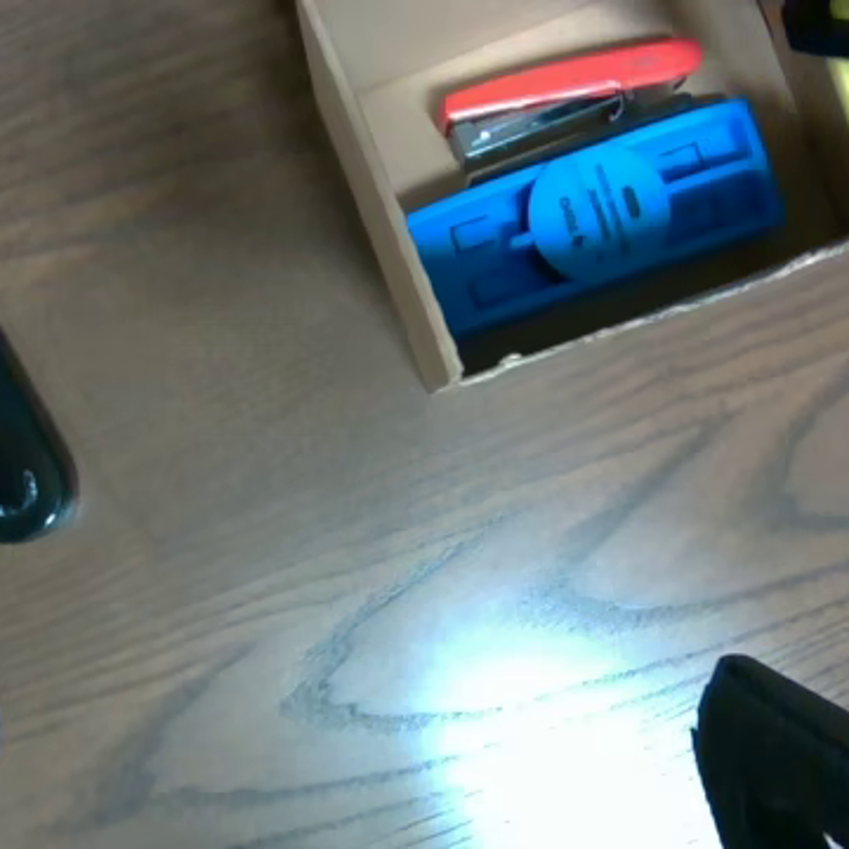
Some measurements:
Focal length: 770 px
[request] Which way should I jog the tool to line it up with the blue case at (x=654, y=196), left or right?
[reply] right
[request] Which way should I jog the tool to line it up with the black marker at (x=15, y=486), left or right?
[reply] left
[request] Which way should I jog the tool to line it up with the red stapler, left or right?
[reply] right
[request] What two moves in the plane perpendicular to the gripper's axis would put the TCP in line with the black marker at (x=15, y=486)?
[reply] left 5.1 inches / down 3.4 inches
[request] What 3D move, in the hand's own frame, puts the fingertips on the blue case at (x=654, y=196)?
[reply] right 4.8 inches / up 0.9 inches / forward 9.0 inches
